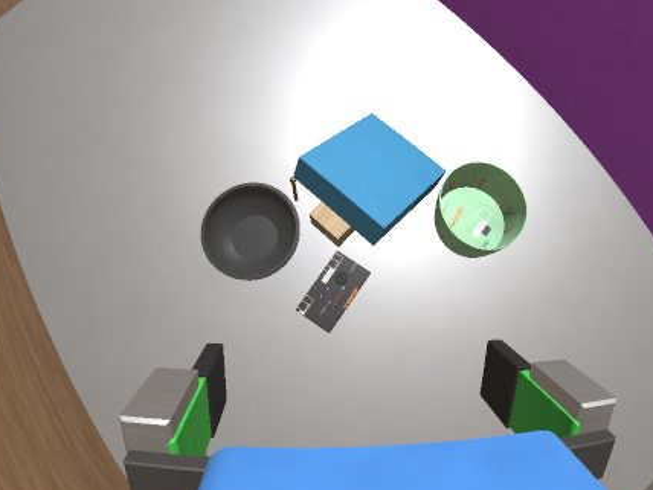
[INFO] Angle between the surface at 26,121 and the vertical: 90 deg
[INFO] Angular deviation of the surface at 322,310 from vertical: 90 deg
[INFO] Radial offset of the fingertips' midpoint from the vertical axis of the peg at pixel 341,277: 10.0cm
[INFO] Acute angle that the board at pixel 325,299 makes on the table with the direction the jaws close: 55 deg
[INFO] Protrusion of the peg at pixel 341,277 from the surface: 0.8cm
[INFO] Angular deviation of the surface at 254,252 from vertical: 88 deg
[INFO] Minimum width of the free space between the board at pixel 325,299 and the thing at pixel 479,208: 9.4cm
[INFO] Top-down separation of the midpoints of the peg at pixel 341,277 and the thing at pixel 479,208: 17.7cm
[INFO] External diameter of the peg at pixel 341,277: 1.4cm
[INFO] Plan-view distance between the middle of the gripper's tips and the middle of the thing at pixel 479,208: 23.0cm
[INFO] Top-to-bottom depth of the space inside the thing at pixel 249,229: 3.2cm
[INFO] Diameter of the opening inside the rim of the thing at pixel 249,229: 10.9cm
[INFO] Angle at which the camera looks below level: 74 deg
